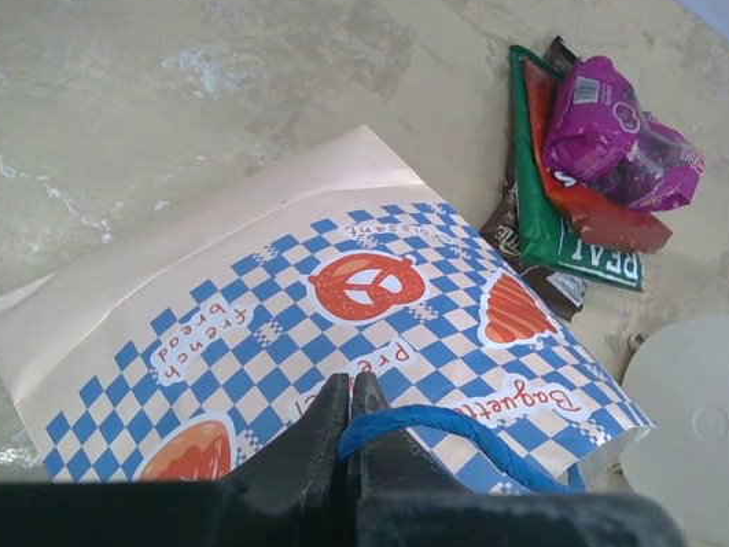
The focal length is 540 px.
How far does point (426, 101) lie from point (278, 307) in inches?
14.24

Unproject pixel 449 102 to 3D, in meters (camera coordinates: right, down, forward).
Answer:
(0.088, -0.175, 0.550)

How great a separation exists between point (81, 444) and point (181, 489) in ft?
0.803

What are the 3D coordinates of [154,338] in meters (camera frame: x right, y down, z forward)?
(-0.100, 0.031, 0.255)

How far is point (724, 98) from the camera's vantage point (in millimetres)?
727

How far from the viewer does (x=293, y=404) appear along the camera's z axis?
21.3cm

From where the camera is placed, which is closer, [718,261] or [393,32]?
[393,32]

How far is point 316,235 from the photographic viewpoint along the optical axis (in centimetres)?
28.5

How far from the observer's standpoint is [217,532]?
3.2cm

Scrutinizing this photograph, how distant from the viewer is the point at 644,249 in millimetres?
548

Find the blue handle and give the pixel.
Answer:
[411, 422]

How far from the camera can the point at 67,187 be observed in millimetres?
415

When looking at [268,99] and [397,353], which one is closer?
[397,353]

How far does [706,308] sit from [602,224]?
33.4cm

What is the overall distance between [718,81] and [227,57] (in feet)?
2.176

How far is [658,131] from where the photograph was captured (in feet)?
1.693

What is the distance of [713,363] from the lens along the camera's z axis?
1.727 ft

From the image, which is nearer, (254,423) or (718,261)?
(254,423)
